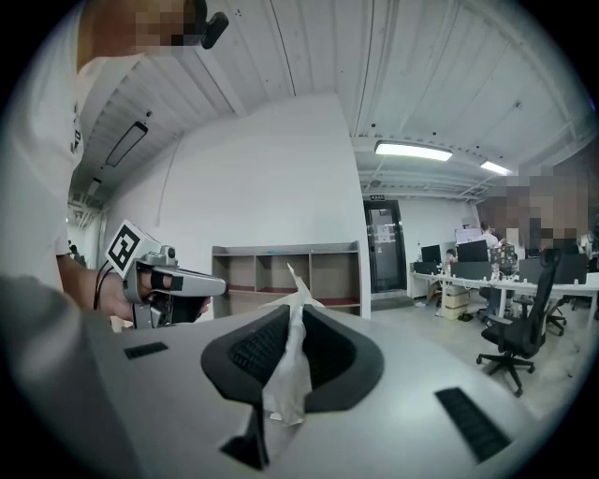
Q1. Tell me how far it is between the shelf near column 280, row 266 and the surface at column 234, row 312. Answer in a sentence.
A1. The distance is about 0.477 m.

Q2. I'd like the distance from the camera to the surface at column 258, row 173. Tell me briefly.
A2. 1.003 m from the camera.

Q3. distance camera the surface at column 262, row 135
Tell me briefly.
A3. Looks like 1.069 m.

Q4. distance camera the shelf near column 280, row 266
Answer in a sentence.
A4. It's 0.873 m away.

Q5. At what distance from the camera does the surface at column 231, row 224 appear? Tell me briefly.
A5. Looks like 0.970 m.

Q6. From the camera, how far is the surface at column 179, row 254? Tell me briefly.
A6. Roughly 1.012 m from the viewpoint.

